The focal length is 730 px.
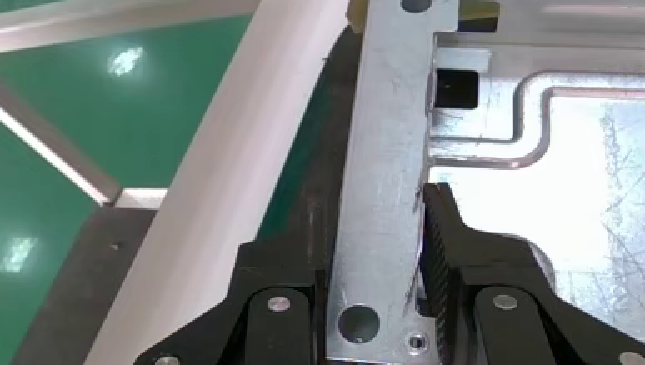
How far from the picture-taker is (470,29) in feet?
0.719

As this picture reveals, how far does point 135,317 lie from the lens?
0.894 ft

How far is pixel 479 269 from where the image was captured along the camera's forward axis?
0.131 metres

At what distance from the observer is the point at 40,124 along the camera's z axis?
956 mm

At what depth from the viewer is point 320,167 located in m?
0.274

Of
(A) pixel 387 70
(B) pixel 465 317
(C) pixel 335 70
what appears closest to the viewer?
(B) pixel 465 317

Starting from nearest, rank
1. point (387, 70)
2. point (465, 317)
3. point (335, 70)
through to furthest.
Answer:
point (465, 317) < point (387, 70) < point (335, 70)

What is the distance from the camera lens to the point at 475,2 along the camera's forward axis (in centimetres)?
21.2

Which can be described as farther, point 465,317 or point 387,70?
point 387,70

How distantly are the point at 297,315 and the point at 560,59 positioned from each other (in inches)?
5.43

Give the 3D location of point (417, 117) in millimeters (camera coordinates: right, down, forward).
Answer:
(24, -16, 182)

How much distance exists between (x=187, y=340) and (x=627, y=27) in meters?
0.162

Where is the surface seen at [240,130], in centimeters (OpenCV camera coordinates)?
(-3.4, -2.2, 30.9)

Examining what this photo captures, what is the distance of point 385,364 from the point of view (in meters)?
0.145

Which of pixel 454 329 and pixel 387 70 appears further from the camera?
pixel 387 70

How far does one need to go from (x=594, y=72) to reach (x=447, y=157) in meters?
0.054

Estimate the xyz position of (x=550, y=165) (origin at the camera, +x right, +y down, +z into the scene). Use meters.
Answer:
(0.063, -0.005, 0.200)

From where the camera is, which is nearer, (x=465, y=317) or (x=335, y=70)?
(x=465, y=317)

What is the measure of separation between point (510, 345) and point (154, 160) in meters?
1.106

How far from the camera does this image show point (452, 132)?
0.682 feet

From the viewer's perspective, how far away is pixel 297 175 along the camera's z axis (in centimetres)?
27.8

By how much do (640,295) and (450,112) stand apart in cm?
7.3
